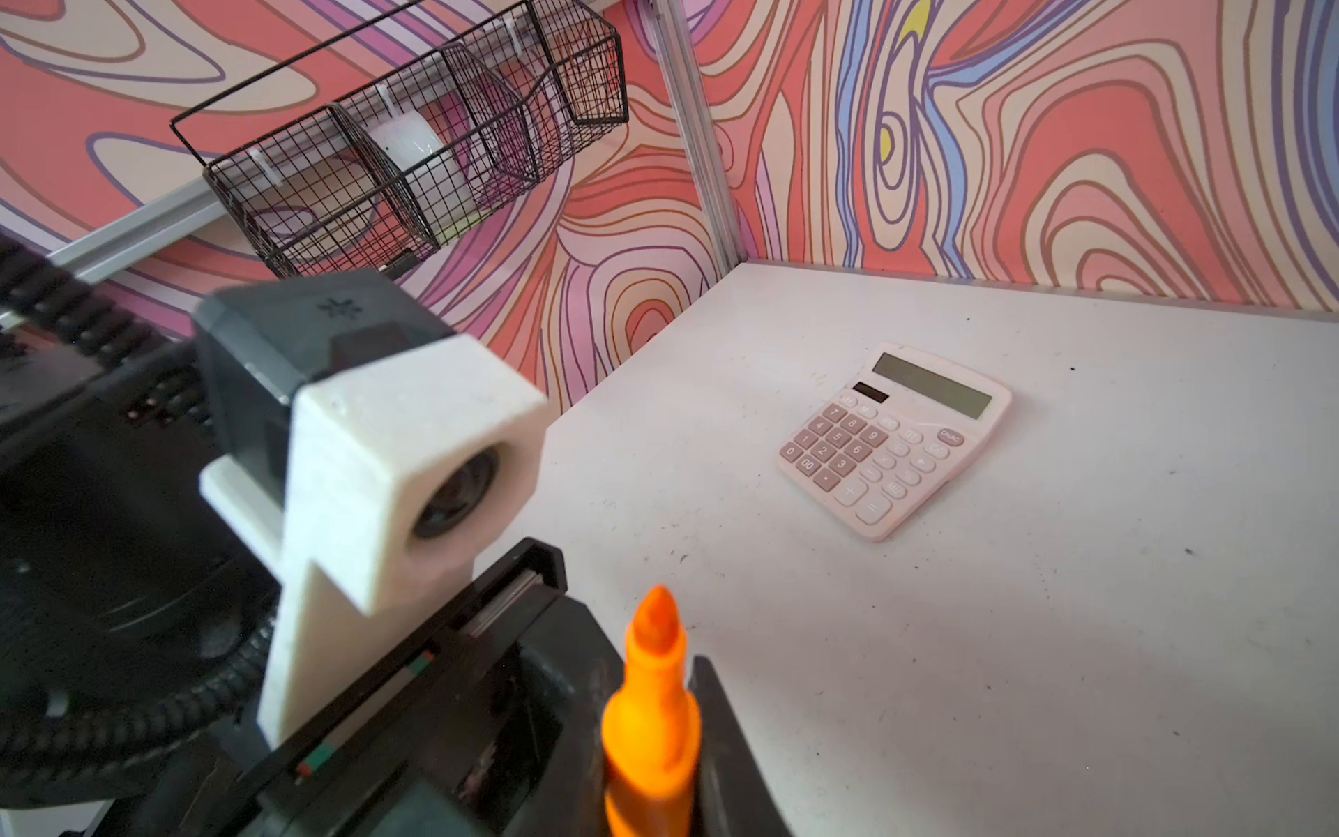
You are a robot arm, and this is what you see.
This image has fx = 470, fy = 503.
width of the pink calculator near (899, 431)	15.0 cm.
the pink calculator near (899, 431) depth from viewpoint	37.1 cm.
the orange pen near (653, 719) distance from lens	6.2 cm.
